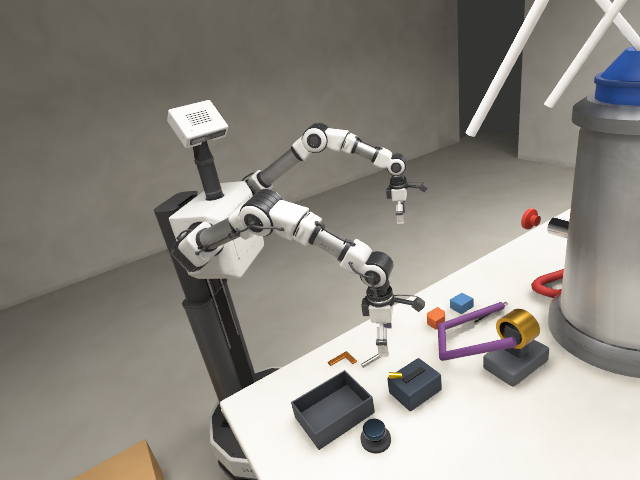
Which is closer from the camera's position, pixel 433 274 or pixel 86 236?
pixel 433 274

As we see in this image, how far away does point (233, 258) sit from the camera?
1.41m

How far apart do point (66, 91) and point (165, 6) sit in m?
1.19

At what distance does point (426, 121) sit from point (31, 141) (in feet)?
15.62

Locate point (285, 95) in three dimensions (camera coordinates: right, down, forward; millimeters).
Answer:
(-395, -1653, 4685)

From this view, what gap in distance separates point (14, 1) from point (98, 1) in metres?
0.61

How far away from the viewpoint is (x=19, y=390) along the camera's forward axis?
276.0 centimetres

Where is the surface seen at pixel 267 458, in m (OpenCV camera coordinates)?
(-0.132, 0.550, 1.030)

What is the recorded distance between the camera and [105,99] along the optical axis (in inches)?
149.14

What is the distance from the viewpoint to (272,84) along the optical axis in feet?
14.98

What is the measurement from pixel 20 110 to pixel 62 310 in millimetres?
1760

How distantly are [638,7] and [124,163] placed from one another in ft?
16.33

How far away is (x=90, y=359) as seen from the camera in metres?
2.94

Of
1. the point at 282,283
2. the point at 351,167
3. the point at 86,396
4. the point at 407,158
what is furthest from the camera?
the point at 407,158

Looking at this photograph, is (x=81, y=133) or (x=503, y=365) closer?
(x=503, y=365)

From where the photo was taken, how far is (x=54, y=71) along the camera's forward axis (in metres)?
3.53

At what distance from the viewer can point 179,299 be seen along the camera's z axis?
3.49 m

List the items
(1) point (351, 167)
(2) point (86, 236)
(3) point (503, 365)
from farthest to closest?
(1) point (351, 167)
(2) point (86, 236)
(3) point (503, 365)

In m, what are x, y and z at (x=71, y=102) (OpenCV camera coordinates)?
(-2.222, -1.229, 3.661)

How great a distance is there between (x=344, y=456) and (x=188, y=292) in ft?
2.86

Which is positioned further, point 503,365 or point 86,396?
point 86,396

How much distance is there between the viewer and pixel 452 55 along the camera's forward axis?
5.80 m

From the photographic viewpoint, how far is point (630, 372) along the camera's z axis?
41.85 inches
